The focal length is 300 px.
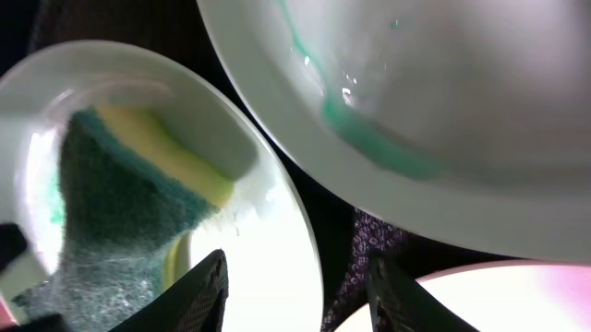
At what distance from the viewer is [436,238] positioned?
0.319ft

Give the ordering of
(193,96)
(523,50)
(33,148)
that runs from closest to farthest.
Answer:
1. (523,50)
2. (193,96)
3. (33,148)

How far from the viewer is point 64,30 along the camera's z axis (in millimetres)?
140

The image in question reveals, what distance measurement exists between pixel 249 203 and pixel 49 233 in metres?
0.131

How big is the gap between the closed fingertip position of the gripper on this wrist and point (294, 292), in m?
0.038

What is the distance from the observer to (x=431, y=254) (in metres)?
0.114

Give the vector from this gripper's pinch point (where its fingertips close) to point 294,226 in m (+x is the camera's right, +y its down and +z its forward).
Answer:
(0.001, -0.010, 0.025)

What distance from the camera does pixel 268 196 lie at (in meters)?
0.121

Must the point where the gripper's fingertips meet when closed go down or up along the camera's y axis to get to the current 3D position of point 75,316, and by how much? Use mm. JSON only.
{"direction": "down", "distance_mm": 44}

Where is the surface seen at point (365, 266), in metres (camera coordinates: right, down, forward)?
(0.030, 0.042, 0.123)

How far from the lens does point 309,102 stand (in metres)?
0.109

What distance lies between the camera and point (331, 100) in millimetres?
108

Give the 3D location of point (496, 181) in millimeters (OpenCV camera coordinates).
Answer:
(69, 6, 100)

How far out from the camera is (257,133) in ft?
0.380

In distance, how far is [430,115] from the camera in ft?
0.332

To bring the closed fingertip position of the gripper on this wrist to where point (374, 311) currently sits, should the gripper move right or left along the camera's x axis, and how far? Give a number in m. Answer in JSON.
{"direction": "right", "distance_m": 0.024}

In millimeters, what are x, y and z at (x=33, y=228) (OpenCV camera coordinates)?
(-150, 37, 172)

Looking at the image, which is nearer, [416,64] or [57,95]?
[416,64]

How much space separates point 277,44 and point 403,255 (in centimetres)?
9.3

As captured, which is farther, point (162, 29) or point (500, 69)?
point (162, 29)

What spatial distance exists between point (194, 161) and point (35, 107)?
85mm

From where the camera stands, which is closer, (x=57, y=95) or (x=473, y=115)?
(x=473, y=115)

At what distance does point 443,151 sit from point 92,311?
18.3 centimetres

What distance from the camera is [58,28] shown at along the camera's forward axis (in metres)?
0.140

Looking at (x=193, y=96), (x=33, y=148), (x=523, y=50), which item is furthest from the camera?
(x=33, y=148)

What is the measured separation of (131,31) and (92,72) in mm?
24

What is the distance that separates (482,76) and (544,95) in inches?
0.72
